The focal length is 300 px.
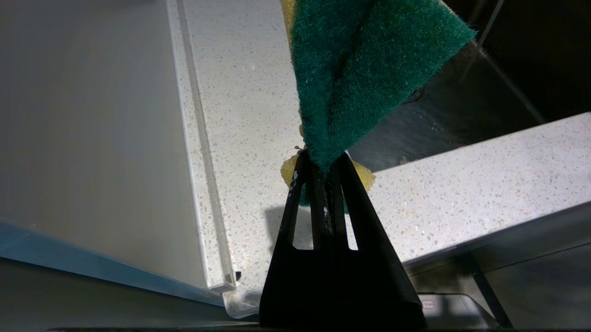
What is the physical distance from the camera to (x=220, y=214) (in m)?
0.305

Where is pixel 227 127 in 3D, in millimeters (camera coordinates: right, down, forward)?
(-85, -52, 371)

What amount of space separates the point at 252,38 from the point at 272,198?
269mm

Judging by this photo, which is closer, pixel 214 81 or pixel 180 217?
pixel 180 217

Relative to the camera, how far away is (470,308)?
90.2 cm

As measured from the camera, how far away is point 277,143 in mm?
358

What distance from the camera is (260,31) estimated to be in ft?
1.524

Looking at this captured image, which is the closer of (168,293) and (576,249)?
(168,293)

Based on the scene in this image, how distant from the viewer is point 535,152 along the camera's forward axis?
33.8 centimetres

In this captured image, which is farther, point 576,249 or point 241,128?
point 576,249

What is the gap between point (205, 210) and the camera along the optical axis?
27.1cm

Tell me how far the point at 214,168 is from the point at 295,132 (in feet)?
0.341

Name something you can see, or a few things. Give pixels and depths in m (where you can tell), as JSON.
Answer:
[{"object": "desk", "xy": [249, 92], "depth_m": 0.400}, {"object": "green-and-yellow sponge", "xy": [360, 69]}]

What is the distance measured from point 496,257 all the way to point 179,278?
990 millimetres

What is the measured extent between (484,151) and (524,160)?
1.69 inches

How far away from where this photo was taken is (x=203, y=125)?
364 mm

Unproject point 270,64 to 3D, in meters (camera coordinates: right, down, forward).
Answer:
(-0.037, -0.150, 0.427)

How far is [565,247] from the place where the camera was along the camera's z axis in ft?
2.222
